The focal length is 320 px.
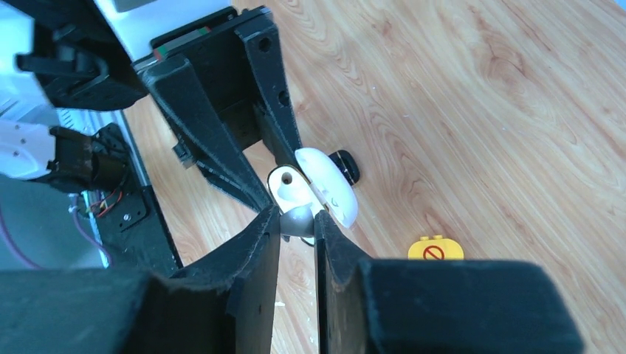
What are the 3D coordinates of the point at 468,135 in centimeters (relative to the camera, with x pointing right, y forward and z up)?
(21.3, 42.3, 5.4)

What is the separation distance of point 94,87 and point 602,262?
1.765ft

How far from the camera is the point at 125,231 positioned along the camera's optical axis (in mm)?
534

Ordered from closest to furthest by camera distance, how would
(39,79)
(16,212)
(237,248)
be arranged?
1. (237,248)
2. (39,79)
3. (16,212)

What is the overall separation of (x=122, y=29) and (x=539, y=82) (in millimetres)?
474

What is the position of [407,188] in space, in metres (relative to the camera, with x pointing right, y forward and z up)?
(0.133, 0.431, -0.018)

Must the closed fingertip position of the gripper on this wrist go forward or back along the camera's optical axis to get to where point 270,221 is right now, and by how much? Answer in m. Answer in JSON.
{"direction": "back", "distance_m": 0.026}

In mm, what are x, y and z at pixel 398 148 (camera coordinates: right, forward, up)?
(124, 445, 37)

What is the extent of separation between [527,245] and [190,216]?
0.478 metres

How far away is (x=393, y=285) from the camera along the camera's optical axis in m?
0.032

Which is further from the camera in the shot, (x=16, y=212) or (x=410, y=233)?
(x=16, y=212)

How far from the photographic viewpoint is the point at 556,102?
40.2cm

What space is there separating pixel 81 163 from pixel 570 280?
2.134 ft

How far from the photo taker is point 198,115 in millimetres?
165

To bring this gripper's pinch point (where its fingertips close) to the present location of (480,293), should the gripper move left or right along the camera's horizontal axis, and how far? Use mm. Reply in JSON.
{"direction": "right", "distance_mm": 23}

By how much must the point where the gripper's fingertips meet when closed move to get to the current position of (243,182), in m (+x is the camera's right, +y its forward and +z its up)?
(-0.033, 0.036, 0.014)

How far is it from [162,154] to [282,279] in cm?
30.4

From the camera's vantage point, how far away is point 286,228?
0.142 meters

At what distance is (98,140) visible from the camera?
561 mm

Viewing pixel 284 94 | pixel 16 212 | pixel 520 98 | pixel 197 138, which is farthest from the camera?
pixel 16 212

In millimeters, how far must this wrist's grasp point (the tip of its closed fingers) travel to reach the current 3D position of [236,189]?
76

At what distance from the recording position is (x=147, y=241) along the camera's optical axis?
52.2 cm

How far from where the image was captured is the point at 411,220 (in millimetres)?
422

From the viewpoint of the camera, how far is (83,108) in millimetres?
255

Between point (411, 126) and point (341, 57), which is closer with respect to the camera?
point (411, 126)

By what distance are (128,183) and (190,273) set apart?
55.1cm
